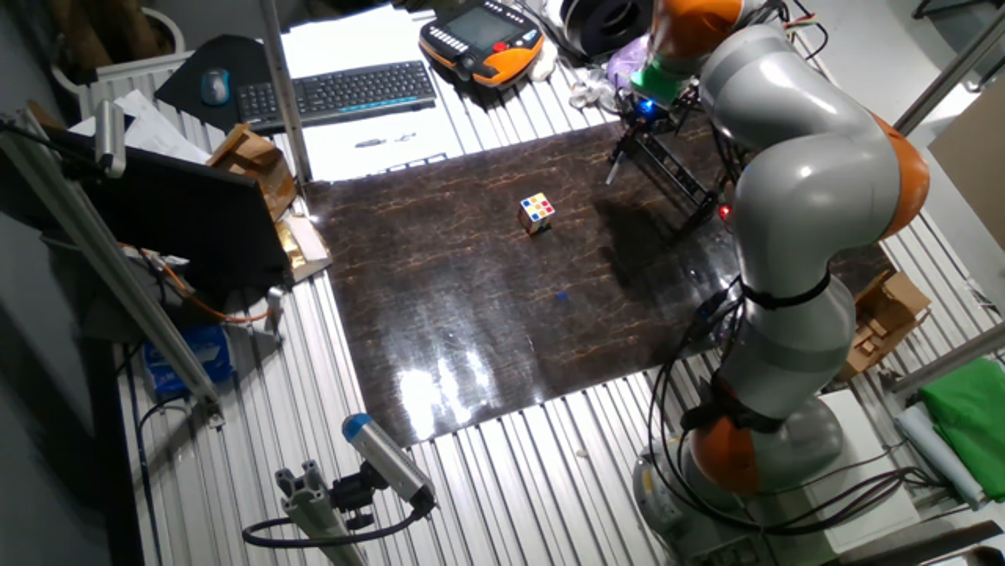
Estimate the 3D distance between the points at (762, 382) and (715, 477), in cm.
15.6
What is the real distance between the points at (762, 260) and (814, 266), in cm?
5.7
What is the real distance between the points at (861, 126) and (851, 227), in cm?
13.0
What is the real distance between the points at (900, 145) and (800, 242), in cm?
16.3
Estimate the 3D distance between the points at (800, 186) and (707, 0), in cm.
36.9
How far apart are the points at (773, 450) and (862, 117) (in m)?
0.43
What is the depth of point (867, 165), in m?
0.76
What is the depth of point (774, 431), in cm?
92.4
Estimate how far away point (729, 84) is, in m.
0.90
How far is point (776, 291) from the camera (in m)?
0.83
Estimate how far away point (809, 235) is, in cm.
77.5
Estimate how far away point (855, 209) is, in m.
0.76
